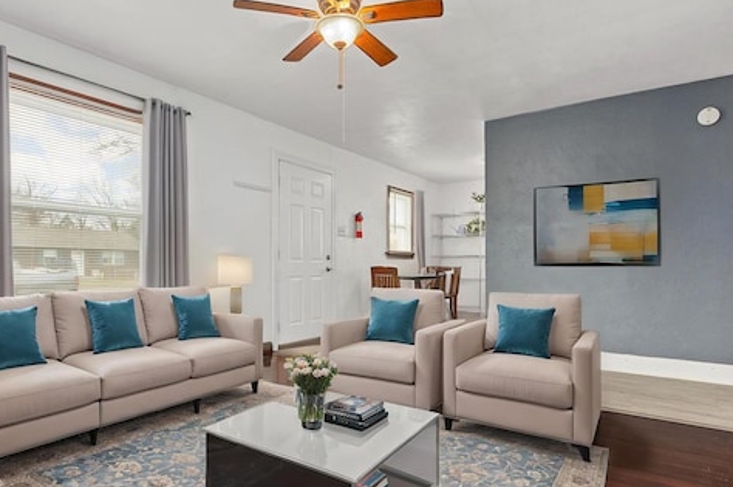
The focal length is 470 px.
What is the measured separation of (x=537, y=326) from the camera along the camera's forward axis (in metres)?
3.04

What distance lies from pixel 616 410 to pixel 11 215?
459 centimetres

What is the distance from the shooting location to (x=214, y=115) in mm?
4843

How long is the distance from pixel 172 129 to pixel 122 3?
1.37m

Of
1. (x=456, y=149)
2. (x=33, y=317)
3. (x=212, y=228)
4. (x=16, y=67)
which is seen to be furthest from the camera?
(x=456, y=149)

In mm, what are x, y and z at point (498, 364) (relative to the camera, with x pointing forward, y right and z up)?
(2825, 800, -735)

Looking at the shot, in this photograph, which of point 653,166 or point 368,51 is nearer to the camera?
point 368,51

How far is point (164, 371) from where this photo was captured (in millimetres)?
2956

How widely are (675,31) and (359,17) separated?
8.10 feet

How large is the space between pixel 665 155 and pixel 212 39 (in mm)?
4197

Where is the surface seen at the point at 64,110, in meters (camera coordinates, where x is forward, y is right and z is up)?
(3.66, -2.39, 1.05)

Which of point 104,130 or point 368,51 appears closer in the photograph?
point 368,51

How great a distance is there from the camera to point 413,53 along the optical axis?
379 centimetres

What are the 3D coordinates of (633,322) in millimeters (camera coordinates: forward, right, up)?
(4654, 2628, -786)

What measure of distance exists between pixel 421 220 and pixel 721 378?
5.54 metres

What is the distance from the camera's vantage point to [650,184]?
182 inches

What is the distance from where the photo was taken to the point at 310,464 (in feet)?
5.32

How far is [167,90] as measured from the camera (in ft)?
14.5

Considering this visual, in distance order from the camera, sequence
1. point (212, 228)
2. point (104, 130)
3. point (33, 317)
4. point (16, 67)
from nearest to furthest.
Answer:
point (33, 317)
point (16, 67)
point (104, 130)
point (212, 228)

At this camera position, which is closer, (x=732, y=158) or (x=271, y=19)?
(x=271, y=19)

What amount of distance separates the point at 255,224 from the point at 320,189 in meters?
1.39

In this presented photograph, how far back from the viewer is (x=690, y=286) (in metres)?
4.41

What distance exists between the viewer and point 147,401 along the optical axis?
2.89m
